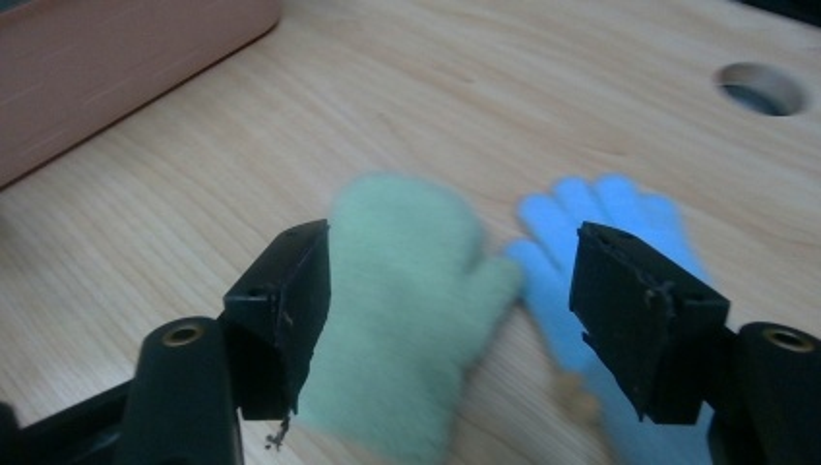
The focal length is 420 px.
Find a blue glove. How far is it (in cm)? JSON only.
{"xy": [605, 202], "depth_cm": 19.9}
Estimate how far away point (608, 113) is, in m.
0.245
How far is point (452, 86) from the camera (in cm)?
25.9
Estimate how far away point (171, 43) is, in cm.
24.2
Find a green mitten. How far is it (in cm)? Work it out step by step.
Position in the image: (423, 297)
Opposite edges: (350, 439), (448, 193)
Size in the image = sqrt((448 - 350)^2 + (439 - 193)^2) = 265 px
Physical size ≈ 10.2 cm
Depth = focal length * physical size / size in the image = 420 * 10.2 / 265 = 16.2 cm
